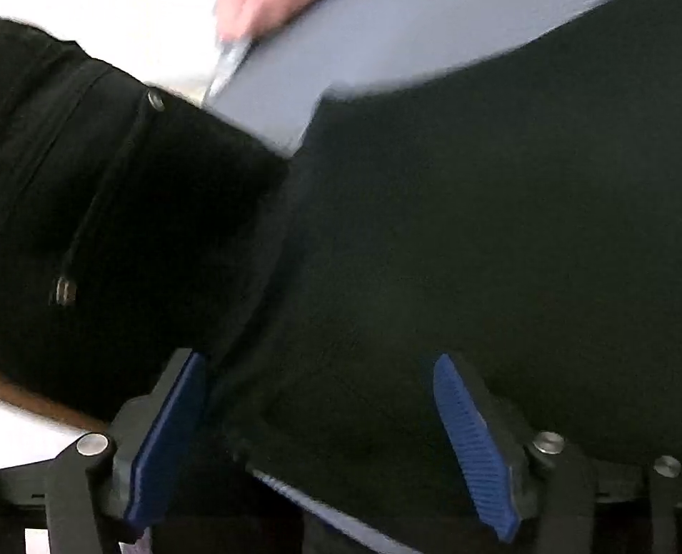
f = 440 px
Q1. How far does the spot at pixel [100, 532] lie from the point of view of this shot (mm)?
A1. 50 millimeters

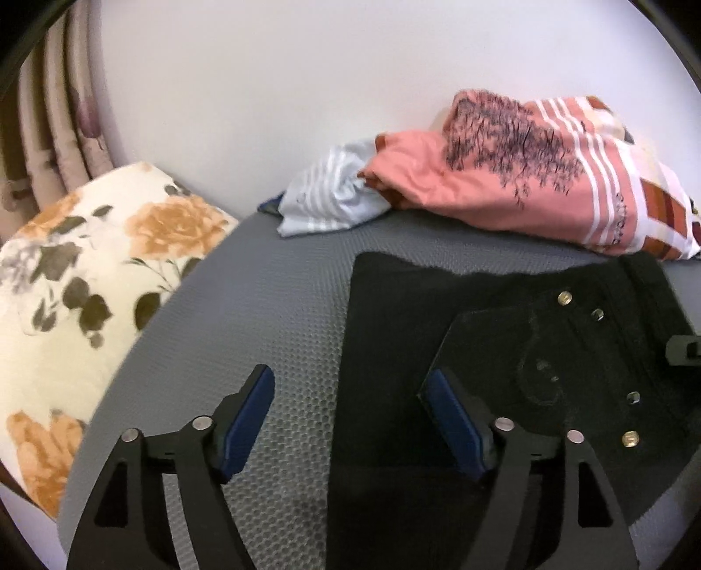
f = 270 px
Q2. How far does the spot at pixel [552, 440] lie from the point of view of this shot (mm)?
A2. 60 millimeters

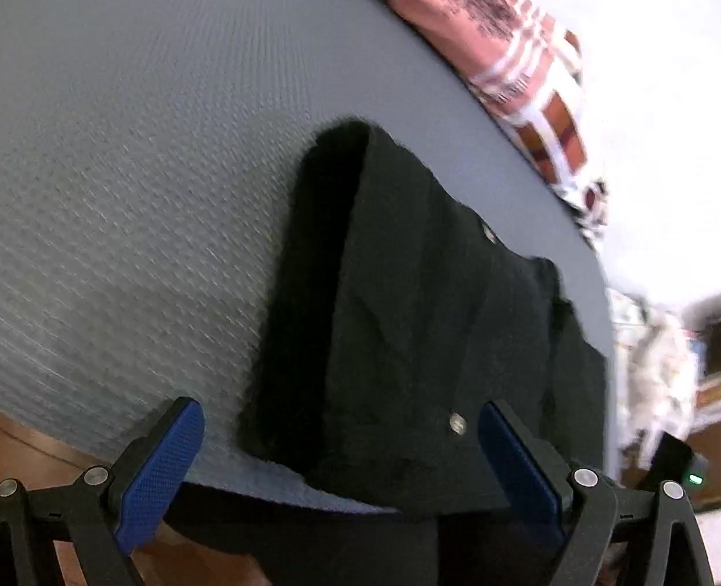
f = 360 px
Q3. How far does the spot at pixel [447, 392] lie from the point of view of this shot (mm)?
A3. 165 millimeters

